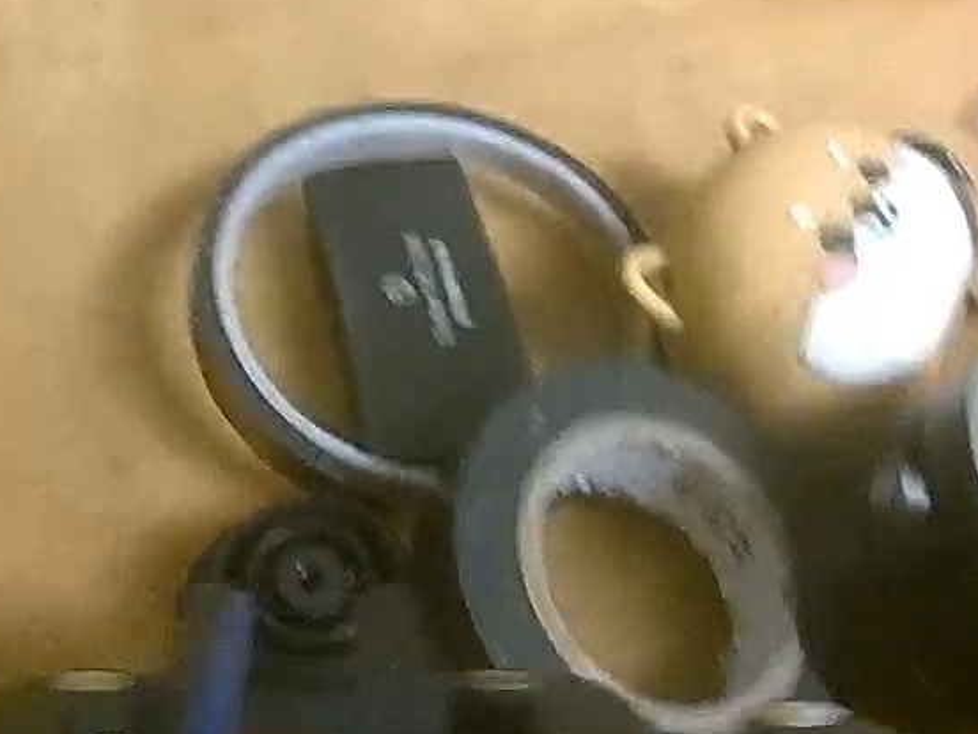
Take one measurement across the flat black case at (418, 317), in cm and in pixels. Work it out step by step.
Actual size ~ 3.3 cm
Edges: (337, 337), (509, 296)
Apparent size = sqrt((509 - 337)**2 + (337 - 296)**2) = 177 px
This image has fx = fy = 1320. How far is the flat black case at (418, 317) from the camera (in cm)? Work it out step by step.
Depth = focal length * actual size / apparent size = 1320 * 3.3 / 177 = 24.6 cm
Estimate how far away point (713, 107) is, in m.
0.295
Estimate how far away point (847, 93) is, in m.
0.301
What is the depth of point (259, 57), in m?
0.301
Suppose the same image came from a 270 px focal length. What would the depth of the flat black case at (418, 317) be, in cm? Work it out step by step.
Depth = focal length * actual size / apparent size = 270 * 3.3 / 177 = 5.0 cm
